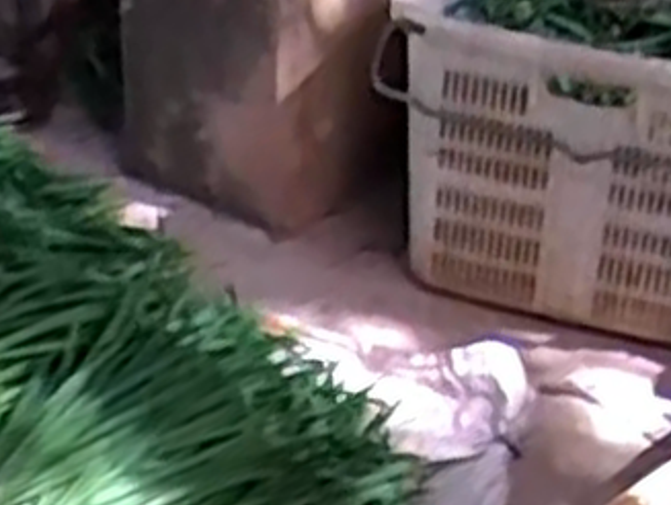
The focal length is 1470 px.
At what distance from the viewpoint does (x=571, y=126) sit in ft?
5.04

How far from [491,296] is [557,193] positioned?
168mm

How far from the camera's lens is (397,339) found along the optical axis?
1.65 m

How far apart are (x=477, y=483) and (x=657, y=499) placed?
1.683 ft

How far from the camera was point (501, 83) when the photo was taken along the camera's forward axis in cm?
154.5

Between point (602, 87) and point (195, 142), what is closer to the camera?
point (602, 87)

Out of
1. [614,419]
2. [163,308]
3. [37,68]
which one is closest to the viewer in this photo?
[163,308]

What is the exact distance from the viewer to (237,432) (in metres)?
1.32

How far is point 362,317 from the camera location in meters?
1.69

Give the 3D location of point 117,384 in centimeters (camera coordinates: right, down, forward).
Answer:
(-18.8, 11.5, 129.2)

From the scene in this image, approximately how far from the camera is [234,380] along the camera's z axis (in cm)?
134.7

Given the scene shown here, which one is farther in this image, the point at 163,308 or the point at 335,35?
the point at 335,35

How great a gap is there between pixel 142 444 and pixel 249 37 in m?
0.60

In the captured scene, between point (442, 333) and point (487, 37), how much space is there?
0.35 meters

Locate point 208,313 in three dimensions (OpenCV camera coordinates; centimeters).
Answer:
(-11.9, 5.7, 139.8)

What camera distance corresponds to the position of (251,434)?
132.6 cm

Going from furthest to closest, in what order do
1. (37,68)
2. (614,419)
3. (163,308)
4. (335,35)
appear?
1. (37,68)
2. (335,35)
3. (614,419)
4. (163,308)

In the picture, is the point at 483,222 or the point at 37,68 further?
the point at 37,68

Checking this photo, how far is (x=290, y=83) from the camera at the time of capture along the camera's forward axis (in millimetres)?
1712

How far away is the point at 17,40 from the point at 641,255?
0.81 meters

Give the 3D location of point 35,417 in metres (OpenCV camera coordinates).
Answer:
(-0.248, 0.138, 1.246)

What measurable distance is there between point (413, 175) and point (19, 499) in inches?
25.80

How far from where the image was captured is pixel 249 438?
4.323 feet
